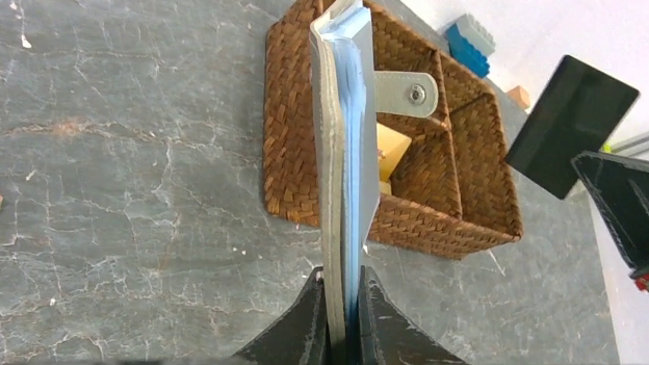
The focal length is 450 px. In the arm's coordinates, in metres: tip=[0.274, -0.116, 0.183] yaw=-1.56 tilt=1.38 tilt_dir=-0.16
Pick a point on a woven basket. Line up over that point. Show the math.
Woven basket: at (446, 216)
Where the gripper would land: (156, 347)
Error right in the image ≈ 0.188 m
Error up in the image ≈ 0.116 m
Image right, in the arm's axes = (cos(yaw), sin(yaw)) = (cos(-1.56), sin(-1.56)) = (0.011, -1.000)
Image up, in the arm's axes = (-sin(yaw), cos(yaw)) = (1.000, 0.011)
Move = error right * image right + error up * image up = 0.188 * (0.011, -1.000) + 0.116 * (1.000, 0.011) = (0.118, -0.187) m
Goal = tip + move = (0.274, -0.116) + (0.118, -0.187) = (0.392, -0.303) m
Length of the move = sqrt(0.118^2 + (-0.187)^2) = 0.221 m
Lined up before the move (within 0.02 m)? 0.221 >= 0.02, so no
